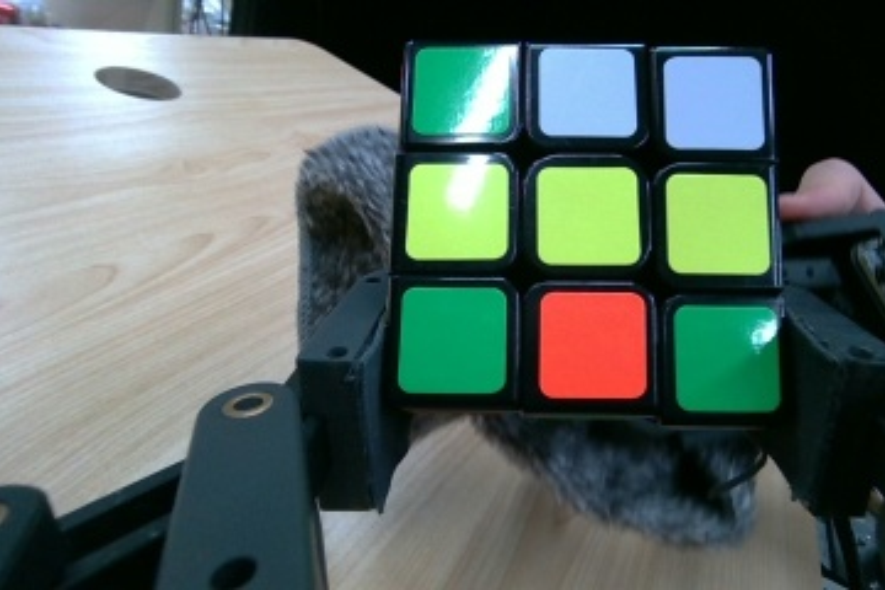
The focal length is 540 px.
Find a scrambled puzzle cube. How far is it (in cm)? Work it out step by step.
Pixel: (586, 251)
Opposite edges: (395, 228), (778, 237)
Size in pixels = sqrt((778 - 395)^2 + (237 - 228)^2) = 383 px
Real size ≈ 6.1 cm
Depth = focal length * real size / size in pixels = 540 * 6.1 / 383 = 8.6 cm
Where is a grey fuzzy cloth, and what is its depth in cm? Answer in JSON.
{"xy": [652, 478], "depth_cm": 15.6}
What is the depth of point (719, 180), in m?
0.08
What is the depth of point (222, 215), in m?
0.29
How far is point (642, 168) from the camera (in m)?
0.08
